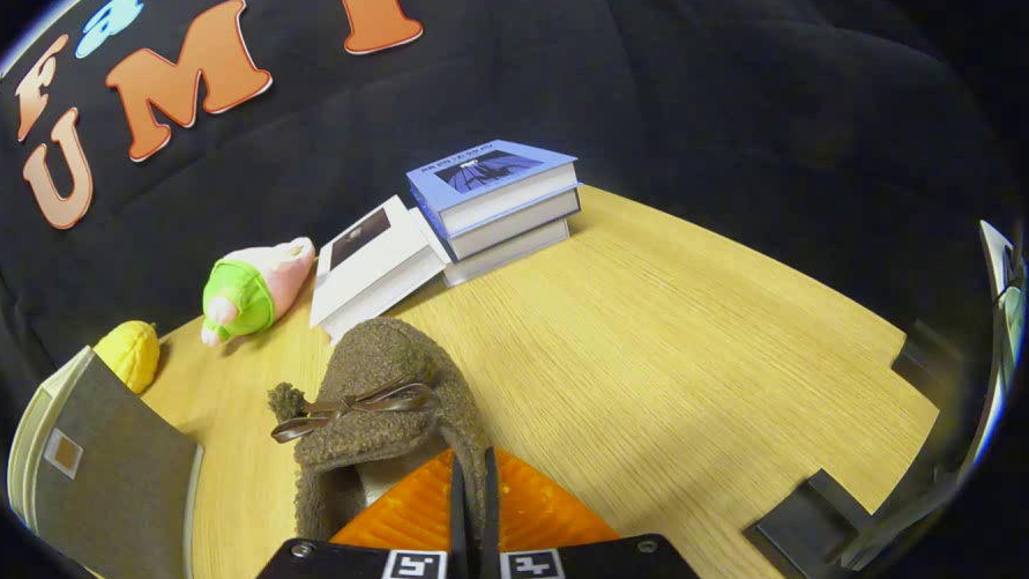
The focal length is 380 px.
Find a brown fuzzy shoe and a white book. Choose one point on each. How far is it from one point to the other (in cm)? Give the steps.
Brown fuzzy shoe: at (390, 413), depth ≈ 14.5 cm
White book: at (550, 234), depth ≈ 42.8 cm
Gap across the image ≈ 18.1 cm
Depth gap = 42.8 - 14.5 = 28.3 cm
Distance = √(gap across the image² + depth gap²) = √(18.1² + 28.3²) = 33.6 cm
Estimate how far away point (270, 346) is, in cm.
43.1
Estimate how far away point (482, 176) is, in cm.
42.1
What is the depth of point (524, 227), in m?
0.41
